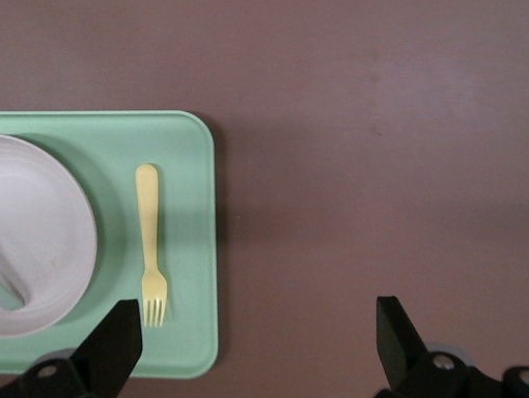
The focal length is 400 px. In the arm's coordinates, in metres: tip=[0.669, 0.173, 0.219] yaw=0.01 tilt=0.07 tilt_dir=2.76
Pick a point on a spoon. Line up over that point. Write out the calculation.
Spoon: pixel (3, 296)
Where the gripper would land: (288, 199)
Gap right in the picture ≈ -0.281 m
Gap up in the picture ≈ -0.091 m
Picture right, in the arm's axes = (cos(yaw), sin(yaw)) = (cos(0.01), sin(0.01)) = (1.000, 0.010)
Picture up, in the arm's axes = (-sin(yaw), cos(yaw)) = (-0.010, 1.000)
Move = gap right × picture right + gap up × picture up = -0.281 × (1.000, 0.010) + (-0.091) × (-0.010, 1.000) = (-0.280, -0.094) m
New position = tip + move = (0.669, 0.173) + (-0.280, -0.094) = (0.389, 0.079) m
Length of the move = √((-0.280)² + (-0.094)²) = 0.295 m
Lined up to begin with (within 0.02 m)? 0.295 ≥ 0.02, so no
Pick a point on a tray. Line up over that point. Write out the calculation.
Tray: pixel (102, 146)
Where the gripper would land: (288, 199)
Gap right in the picture ≈ -0.176 m
Gap up in the picture ≈ 0.054 m
Picture right, in the arm's axes = (cos(yaw), sin(yaw)) = (cos(0.01), sin(0.01)) = (1.000, 0.010)
Picture up, in the arm's axes = (-sin(yaw), cos(yaw)) = (-0.010, 1.000)
Move = gap right × picture right + gap up × picture up = -0.176 × (1.000, 0.010) + 0.054 × (-0.010, 1.000) = (-0.177, 0.052) m
New position = tip + move = (0.669, 0.173) + (-0.177, 0.052) = (0.492, 0.225) m
Length of the move = √((-0.177)² + 0.052²) = 0.184 m
Lined up to begin with (within 0.02 m)? 0.184 ≥ 0.02, so no
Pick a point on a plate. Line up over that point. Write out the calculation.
Plate: pixel (30, 210)
Where the gripper would land: (288, 199)
Gap right in the picture ≈ -0.252 m
Gap up in the picture ≈ -0.007 m
Picture right, in the arm's axes = (cos(yaw), sin(yaw)) = (cos(0.01), sin(0.01)) = (1.000, 0.010)
Picture up, in the arm's axes = (-sin(yaw), cos(yaw)) = (-0.010, 1.000)
Move = gap right × picture right + gap up × picture up = -0.252 × (1.000, 0.010) + (-0.007) × (-0.010, 1.000) = (-0.252, -0.010) m
New position = tip + move = (0.669, 0.173) + (-0.252, -0.010) = (0.417, 0.163) m
Length of the move = √((-0.252)² + (-0.010)²) = 0.252 m
Lined up to begin with (within 0.02 m)? 0.252 ≥ 0.02, so no
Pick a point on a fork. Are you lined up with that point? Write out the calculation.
Fork: pixel (155, 286)
Where the gripper would land: (288, 199)
Gap right in the picture ≈ -0.132 m
Gap up in the picture ≈ -0.085 m
Picture right, in the arm's axes = (cos(yaw), sin(yaw)) = (cos(0.01), sin(0.01)) = (1.000, 0.010)
Picture up, in the arm's axes = (-sin(yaw), cos(yaw)) = (-0.010, 1.000)
Move = gap right × picture right + gap up × picture up = -0.132 × (1.000, 0.010) + (-0.085) × (-0.010, 1.000) = (-0.131, -0.086) m
New position = tip + move = (0.669, 0.173) + (-0.131, -0.086) = (0.538, 0.087) m
Length of the move = √((-0.131)² + (-0.086)²) = 0.157 m
Lined up (within 0.02 m)? 0.157 ≥ 0.02, so no
